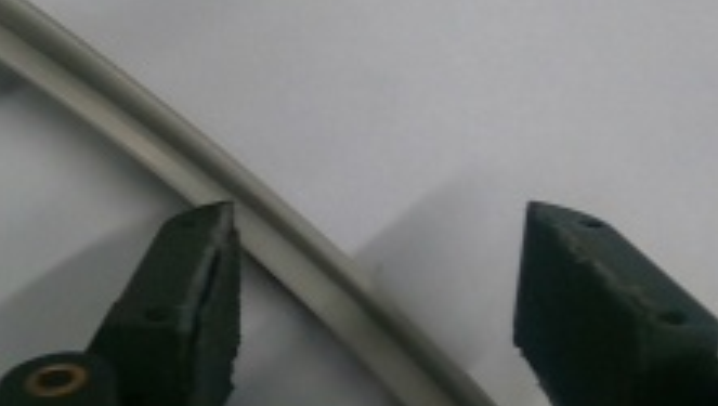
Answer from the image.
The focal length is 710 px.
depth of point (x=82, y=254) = 10 centimetres.
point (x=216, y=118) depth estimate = 13 centimetres.
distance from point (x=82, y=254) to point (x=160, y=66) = 4 centimetres.
